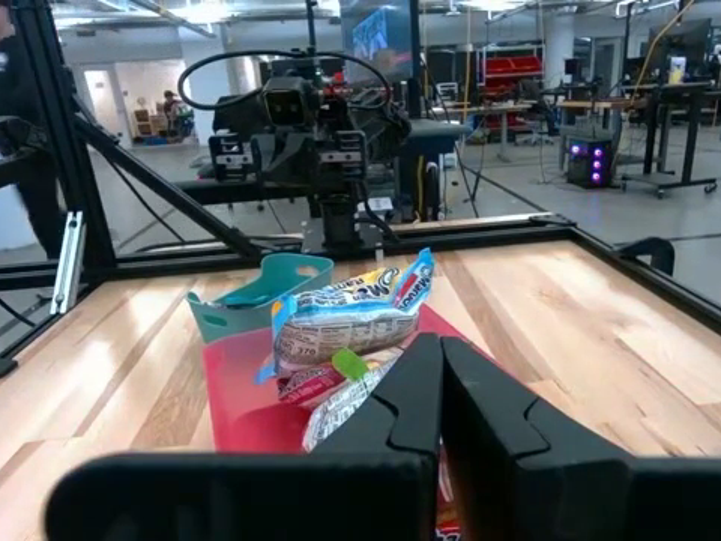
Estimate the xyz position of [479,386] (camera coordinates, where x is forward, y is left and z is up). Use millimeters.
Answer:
(77, -19, -19)

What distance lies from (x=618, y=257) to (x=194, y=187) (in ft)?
3.031

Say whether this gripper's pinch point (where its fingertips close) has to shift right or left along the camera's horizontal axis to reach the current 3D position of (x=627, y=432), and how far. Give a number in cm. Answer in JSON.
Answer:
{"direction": "right", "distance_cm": 17.8}

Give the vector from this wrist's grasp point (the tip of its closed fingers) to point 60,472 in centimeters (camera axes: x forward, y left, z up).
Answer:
(25.8, 23.4, -12.6)

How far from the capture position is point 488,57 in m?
4.762

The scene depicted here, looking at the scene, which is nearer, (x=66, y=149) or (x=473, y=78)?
(x=66, y=149)

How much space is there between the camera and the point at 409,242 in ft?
2.521

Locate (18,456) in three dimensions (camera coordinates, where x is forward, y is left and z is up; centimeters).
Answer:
(38.9, 25.9, -14.1)

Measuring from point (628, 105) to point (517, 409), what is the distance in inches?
203.77

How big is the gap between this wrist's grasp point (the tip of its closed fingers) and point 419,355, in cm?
1.9

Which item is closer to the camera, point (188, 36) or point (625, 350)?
point (625, 350)

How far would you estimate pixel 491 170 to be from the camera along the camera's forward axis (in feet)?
17.012

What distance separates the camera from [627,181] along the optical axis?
184.90 inches

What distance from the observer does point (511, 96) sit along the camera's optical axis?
4861 millimetres

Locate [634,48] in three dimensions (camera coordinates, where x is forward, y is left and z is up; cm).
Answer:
(456.7, -267.1, 216.1)

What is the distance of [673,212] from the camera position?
3.714 metres

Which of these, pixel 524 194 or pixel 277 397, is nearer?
pixel 277 397

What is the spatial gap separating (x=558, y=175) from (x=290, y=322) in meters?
5.357

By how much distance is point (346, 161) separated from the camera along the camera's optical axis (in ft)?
1.901

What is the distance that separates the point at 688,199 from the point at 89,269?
4.695 m

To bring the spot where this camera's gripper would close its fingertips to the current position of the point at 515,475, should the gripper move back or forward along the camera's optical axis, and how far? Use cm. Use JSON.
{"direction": "back", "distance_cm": 5.1}

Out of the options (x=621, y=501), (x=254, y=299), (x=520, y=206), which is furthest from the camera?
(x=520, y=206)

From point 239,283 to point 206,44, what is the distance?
4536 millimetres

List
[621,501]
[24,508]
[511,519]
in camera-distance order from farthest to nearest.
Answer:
1. [24,508]
2. [511,519]
3. [621,501]

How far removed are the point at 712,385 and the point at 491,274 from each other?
31.0 cm

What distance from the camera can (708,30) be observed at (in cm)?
377.0

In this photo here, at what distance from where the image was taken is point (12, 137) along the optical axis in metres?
0.723
